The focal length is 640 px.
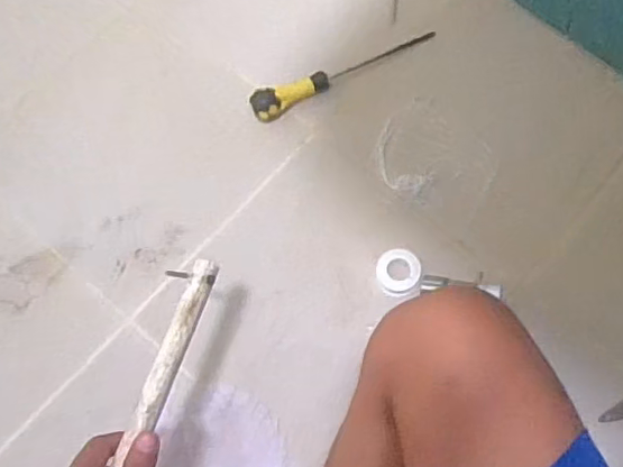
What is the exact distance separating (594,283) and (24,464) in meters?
0.65

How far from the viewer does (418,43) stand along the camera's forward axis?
81.0 centimetres

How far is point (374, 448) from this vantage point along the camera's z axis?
20.88 inches

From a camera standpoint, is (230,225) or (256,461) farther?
(230,225)

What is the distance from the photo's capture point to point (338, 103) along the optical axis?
0.79 m

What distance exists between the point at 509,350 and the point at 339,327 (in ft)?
0.74

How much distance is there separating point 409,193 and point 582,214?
20.7cm

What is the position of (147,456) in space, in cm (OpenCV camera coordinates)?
(-12.1, 16.7, 48.9)

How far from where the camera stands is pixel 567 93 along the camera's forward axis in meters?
0.77

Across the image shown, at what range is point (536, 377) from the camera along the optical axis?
19.97 inches

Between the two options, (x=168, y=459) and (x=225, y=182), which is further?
(x=225, y=182)

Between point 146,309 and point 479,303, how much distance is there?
14.83 inches

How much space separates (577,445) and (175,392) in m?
0.40

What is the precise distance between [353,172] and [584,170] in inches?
10.96

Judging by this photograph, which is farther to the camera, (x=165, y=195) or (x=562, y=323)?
(x=165, y=195)

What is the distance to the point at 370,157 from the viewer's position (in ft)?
2.49

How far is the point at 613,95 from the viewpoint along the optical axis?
0.76 metres

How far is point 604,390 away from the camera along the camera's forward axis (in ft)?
2.09

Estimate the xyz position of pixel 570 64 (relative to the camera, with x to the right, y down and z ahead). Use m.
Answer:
(0.325, -0.213, 0.779)

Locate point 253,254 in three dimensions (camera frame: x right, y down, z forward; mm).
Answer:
(-64, 24, 739)

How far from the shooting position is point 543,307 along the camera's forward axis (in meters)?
0.68
